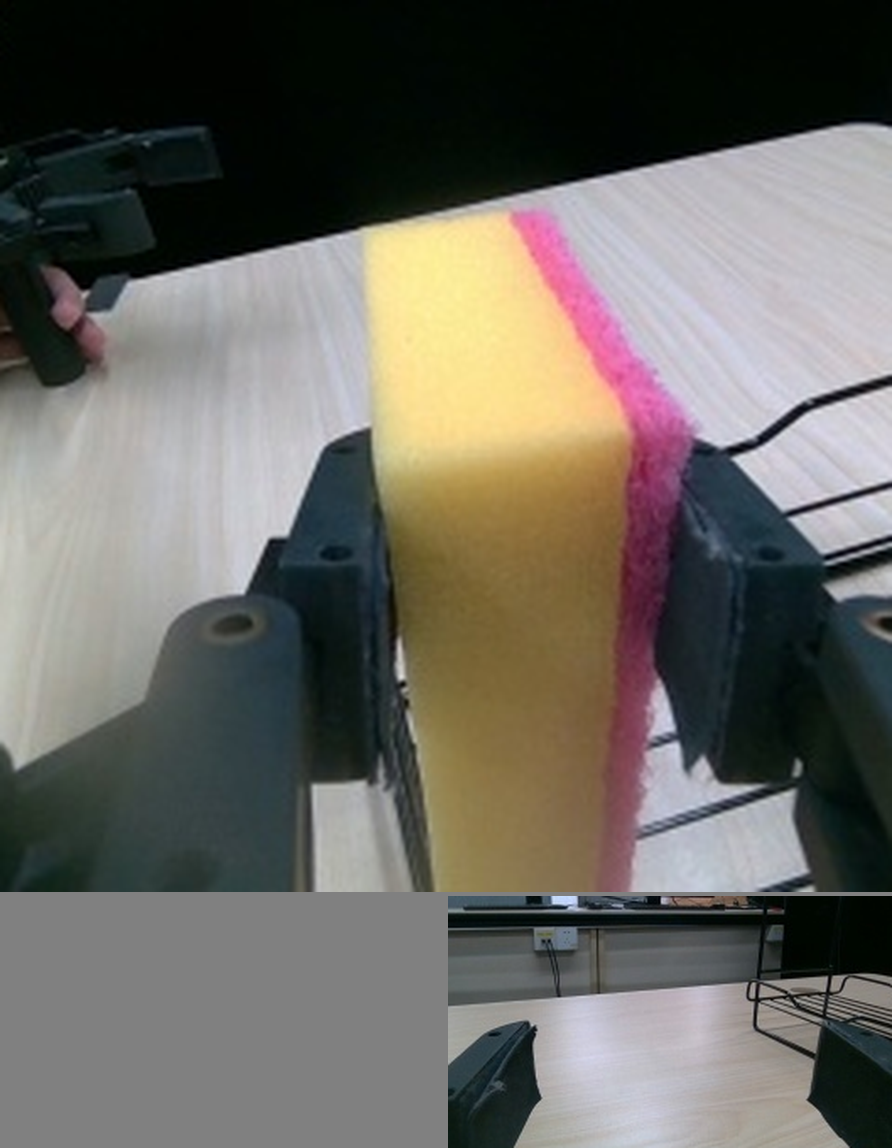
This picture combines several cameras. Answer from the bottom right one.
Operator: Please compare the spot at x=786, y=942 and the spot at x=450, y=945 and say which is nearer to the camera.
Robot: the spot at x=450, y=945
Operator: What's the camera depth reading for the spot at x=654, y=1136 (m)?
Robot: 0.2 m
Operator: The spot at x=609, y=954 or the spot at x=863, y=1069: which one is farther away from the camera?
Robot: the spot at x=609, y=954
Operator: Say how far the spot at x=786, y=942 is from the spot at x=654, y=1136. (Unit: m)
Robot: 1.5 m
